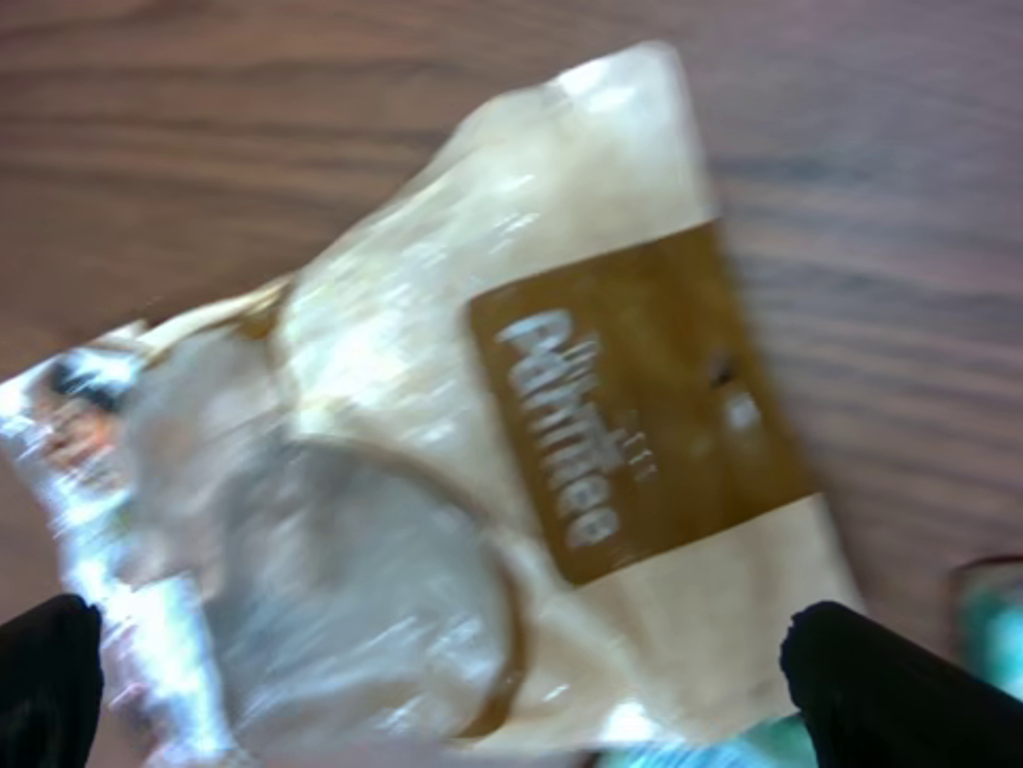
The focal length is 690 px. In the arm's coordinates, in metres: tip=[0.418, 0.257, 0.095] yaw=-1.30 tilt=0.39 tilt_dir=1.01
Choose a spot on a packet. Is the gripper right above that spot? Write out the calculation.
Packet: pixel (425, 489)
Where the gripper would land: (540, 499)
Offset right in the image ≈ -0.027 m
Offset up in the image ≈ 0.000 m
Image right, in the arm's axes = (cos(yaw), sin(yaw)) = (cos(-1.30), sin(-1.30)) = (0.267, -0.964)
Image up, in the arm's axes = (-sin(yaw), cos(yaw)) = (0.964, 0.267)
Move = offset right × image right + offset up × image up = -0.027 × (0.267, -0.964) + 0.000 × (0.964, 0.267) = (-0.007, 0.026) m
Goal = tip + move = (0.418, 0.257) + (-0.007, 0.026) = (0.411, 0.283) m
Length of the move = √((-0.007)² + 0.026²) = 0.027 m
Lined up (within 0.02 m)? 0.027 ≥ 0.02, so no
